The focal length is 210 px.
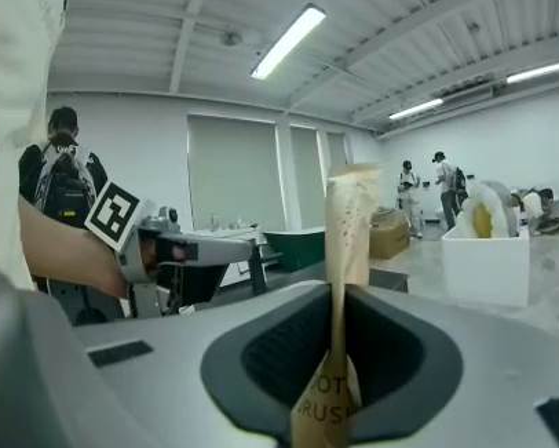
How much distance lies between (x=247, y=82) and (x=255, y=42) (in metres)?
1.33

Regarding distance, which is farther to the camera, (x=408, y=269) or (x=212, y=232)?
(x=212, y=232)

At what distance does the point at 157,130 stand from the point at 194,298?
10.875 feet

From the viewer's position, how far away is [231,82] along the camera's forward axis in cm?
281.2

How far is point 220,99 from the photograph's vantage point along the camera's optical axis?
294.2cm

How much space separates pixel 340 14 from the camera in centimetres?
139.8

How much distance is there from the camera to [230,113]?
3.32 metres

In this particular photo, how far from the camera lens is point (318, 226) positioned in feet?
14.41

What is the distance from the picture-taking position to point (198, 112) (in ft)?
9.98

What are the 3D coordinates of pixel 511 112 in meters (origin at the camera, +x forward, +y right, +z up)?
(2.056, 4.647, 2.088)

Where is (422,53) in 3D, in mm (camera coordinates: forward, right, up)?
(1812, 1940, 2425)

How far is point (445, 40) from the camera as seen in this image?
1.43 meters

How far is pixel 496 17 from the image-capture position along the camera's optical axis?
0.73m

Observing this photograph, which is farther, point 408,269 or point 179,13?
point 408,269

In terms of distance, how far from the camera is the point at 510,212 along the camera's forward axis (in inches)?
43.12

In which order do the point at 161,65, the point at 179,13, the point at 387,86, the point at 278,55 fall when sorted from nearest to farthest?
1. the point at 179,13
2. the point at 278,55
3. the point at 161,65
4. the point at 387,86

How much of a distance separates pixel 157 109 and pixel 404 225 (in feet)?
14.74

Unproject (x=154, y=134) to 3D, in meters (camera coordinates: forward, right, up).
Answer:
(2.746, -1.879, 1.188)

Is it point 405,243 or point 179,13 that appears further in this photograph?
point 405,243

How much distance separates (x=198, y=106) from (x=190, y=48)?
1.12 m

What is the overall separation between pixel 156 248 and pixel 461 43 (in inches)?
146.87

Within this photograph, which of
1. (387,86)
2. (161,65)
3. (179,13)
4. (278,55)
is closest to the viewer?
(179,13)

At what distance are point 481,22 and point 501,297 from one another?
3181 mm
